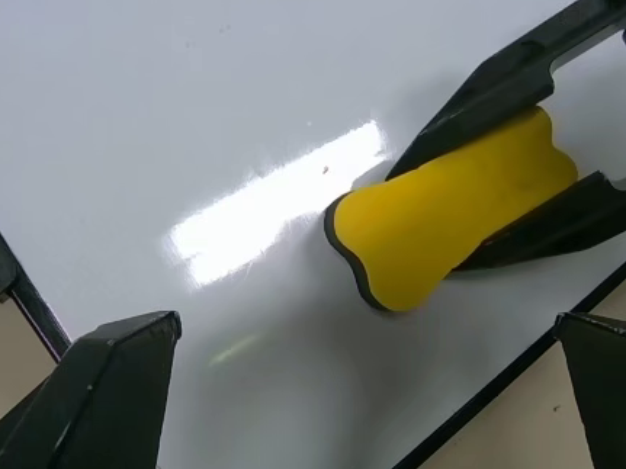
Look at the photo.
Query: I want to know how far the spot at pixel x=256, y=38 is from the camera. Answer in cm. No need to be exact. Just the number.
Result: 16
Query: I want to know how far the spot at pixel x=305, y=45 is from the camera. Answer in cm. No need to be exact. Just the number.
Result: 16
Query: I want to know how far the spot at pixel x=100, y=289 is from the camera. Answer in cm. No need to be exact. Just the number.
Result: 12
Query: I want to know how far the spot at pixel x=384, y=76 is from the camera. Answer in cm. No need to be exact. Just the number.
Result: 17
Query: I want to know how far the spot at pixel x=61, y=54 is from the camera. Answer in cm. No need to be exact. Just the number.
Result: 14
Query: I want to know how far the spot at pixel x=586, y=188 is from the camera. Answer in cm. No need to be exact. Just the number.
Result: 13
